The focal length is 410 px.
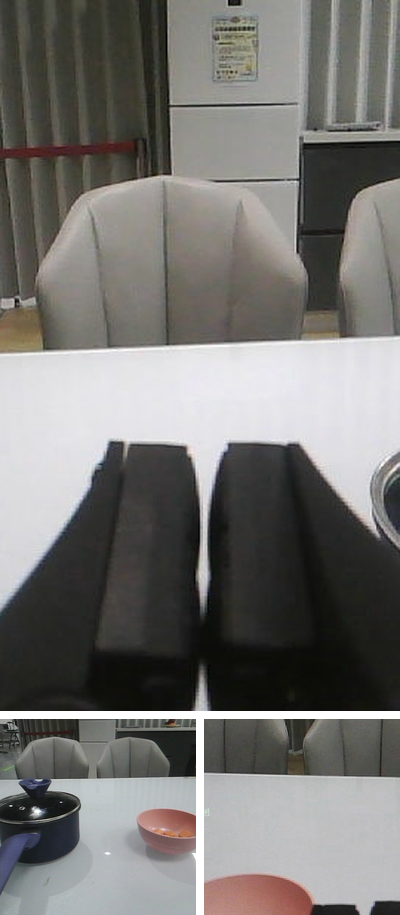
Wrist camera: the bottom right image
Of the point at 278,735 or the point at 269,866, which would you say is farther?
the point at 278,735

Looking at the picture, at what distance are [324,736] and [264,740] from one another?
0.191 metres

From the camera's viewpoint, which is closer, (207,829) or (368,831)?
(368,831)

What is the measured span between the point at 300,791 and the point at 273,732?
0.463 m

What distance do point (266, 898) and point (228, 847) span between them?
0.693 feet

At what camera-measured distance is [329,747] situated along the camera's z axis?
4.002 feet

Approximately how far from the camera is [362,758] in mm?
1258

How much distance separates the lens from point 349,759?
1256mm

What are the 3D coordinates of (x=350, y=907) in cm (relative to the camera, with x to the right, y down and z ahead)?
(1.4, 2.6, 11.3)

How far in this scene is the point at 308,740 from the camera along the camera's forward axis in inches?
47.17

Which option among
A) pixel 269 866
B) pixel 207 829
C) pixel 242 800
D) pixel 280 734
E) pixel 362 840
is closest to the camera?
pixel 269 866

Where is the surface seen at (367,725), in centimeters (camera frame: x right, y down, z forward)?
(20.0, -28.3, 124.5)

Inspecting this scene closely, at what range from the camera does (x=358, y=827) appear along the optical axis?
0.651 meters

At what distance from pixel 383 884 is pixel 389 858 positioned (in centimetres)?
7.0

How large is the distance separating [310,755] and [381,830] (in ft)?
1.984

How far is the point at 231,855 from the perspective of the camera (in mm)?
590

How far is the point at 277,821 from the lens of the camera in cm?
69.3

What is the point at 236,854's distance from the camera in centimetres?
59.2

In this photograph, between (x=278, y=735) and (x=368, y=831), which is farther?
(x=278, y=735)

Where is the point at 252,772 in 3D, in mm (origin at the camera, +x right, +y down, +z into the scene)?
(-155, -141, 1337)

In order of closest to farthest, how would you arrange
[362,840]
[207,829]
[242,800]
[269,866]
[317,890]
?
[317,890], [269,866], [362,840], [207,829], [242,800]

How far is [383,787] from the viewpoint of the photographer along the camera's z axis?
2.715ft

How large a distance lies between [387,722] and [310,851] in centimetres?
77.7
